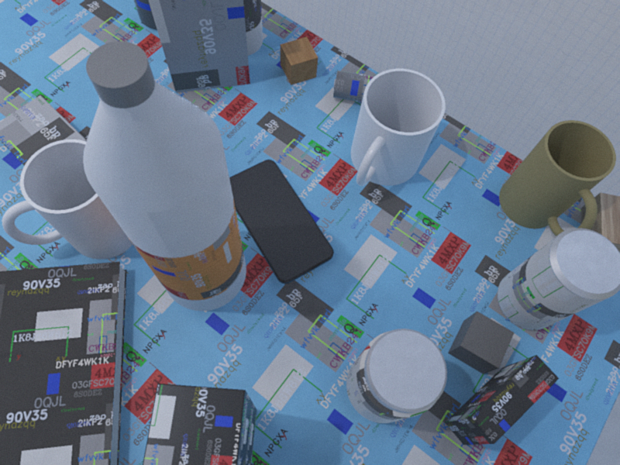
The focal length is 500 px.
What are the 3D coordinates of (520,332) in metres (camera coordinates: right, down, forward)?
(0.222, 0.105, 0.523)

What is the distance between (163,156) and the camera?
283 mm

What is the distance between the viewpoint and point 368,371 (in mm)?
385

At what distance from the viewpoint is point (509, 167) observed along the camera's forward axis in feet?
1.987

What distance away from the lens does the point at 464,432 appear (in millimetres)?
449

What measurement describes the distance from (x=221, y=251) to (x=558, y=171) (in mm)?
328

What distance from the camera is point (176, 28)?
533mm

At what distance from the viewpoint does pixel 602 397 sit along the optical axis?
50.0 cm

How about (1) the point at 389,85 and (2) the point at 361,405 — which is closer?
(2) the point at 361,405

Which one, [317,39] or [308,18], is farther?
[308,18]

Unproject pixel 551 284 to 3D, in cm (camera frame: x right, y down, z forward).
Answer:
(21.1, 4.5, 43.3)

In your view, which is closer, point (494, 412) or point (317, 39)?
point (494, 412)

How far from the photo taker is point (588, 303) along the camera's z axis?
42.7 cm

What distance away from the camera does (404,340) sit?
395 millimetres

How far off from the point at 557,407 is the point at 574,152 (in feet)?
0.872

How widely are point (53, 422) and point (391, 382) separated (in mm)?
302

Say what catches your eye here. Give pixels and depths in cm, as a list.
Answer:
- jar [397, 377]: 38.4 cm
- cube [298, 60]: 60.9 cm
- mug [65, 190]: 51.0 cm
- phone [279, 222]: 55.0 cm

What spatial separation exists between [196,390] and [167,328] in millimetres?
197
